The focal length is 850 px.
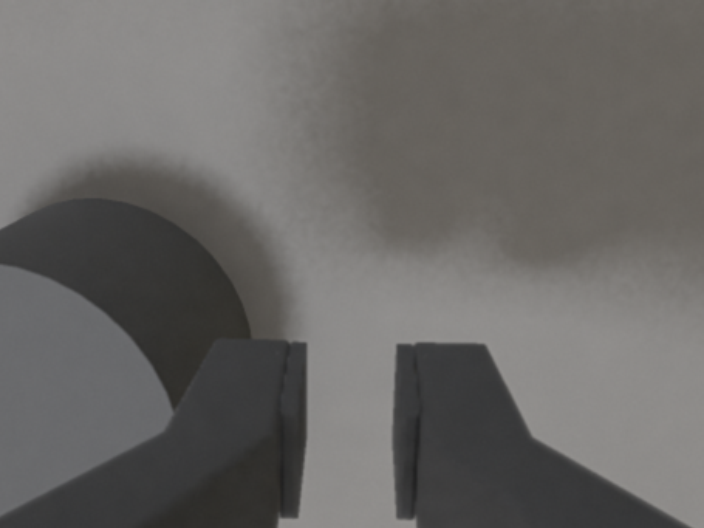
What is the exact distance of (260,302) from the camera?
146 mm

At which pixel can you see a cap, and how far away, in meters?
(34, 358), 0.121 meters

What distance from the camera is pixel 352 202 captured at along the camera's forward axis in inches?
5.35

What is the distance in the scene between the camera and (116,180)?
0.14 metres

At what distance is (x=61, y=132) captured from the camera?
0.14m

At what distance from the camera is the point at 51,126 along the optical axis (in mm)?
143

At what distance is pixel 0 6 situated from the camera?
0.14 meters

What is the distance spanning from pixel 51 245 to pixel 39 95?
31 millimetres

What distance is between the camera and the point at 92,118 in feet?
0.46

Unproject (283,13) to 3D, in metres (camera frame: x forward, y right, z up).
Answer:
(0.127, -0.010, 0.038)

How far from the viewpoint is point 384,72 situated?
0.417 ft

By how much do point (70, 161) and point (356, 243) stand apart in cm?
5.0

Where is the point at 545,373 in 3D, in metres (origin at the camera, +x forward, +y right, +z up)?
(0.139, 0.032, -0.018)
